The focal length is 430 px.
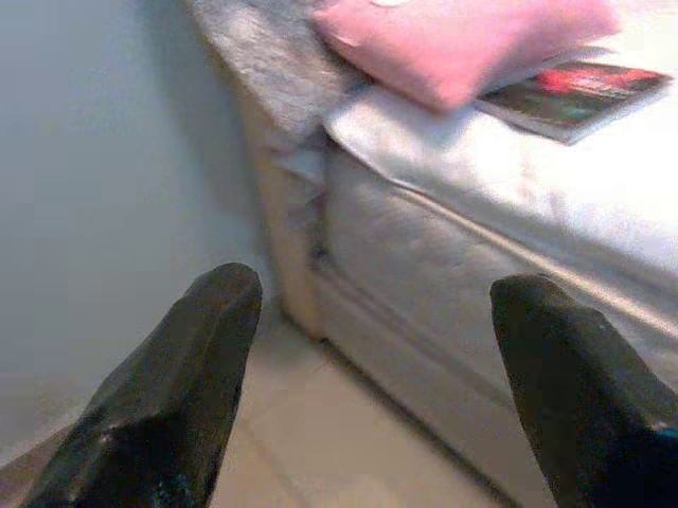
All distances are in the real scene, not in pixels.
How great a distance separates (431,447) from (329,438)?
19.5cm

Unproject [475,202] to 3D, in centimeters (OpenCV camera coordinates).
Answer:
(14.7, -6.2, 48.3)

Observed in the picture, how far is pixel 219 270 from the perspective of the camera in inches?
3.76

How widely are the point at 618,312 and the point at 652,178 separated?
0.450 feet

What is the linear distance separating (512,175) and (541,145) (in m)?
0.052

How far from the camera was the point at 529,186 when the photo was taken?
45.0cm

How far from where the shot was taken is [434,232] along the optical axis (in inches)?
20.86

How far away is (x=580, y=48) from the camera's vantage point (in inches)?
24.60

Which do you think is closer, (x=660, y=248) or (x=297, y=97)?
(x=660, y=248)

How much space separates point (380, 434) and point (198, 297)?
2.722 ft

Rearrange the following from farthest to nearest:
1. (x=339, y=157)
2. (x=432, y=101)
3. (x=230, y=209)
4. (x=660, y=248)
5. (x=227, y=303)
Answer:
(x=230, y=209) > (x=339, y=157) > (x=432, y=101) > (x=660, y=248) > (x=227, y=303)

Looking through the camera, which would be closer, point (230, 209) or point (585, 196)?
point (585, 196)

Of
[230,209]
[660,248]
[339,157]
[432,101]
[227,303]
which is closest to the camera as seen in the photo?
[227,303]

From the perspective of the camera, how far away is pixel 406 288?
620 mm

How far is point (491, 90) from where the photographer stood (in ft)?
1.770

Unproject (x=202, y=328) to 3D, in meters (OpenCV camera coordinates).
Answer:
(-0.023, 0.012, 0.070)

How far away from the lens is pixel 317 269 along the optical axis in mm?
806

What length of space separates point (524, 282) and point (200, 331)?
6.8cm

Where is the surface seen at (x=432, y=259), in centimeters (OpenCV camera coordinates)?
(11.3, 0.2, 55.0)

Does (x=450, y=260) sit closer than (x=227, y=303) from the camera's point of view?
No

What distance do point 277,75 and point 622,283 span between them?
454mm

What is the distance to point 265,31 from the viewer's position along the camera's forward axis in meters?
0.546

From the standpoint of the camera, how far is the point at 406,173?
54.1 cm
